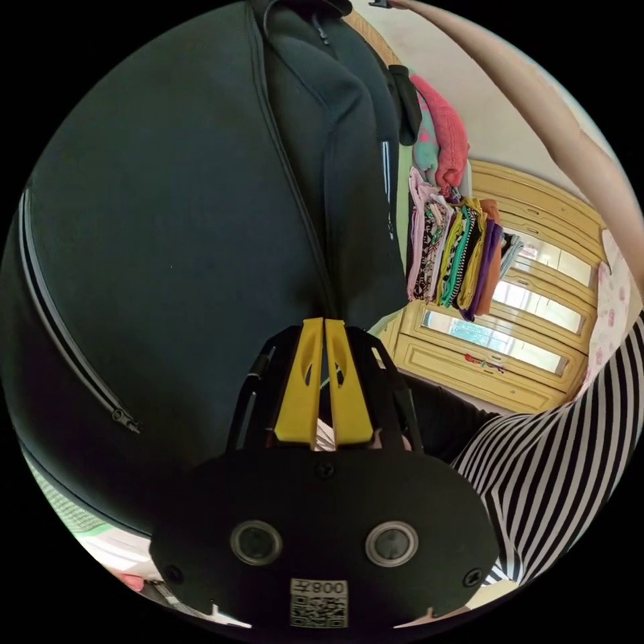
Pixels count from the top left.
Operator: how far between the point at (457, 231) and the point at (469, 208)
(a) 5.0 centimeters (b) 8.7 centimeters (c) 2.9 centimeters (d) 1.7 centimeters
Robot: (b)
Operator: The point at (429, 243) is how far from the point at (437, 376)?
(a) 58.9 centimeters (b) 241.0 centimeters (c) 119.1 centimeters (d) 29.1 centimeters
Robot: (c)
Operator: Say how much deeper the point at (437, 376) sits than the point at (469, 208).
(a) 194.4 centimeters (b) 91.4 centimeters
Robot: (b)
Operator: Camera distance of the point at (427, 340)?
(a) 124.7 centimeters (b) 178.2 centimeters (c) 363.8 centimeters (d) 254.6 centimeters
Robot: (a)
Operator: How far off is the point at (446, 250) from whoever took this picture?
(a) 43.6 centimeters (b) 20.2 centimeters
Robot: (a)
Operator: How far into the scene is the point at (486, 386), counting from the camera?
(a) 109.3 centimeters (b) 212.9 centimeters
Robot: (a)
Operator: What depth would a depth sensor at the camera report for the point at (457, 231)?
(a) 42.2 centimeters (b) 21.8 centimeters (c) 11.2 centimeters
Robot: (a)
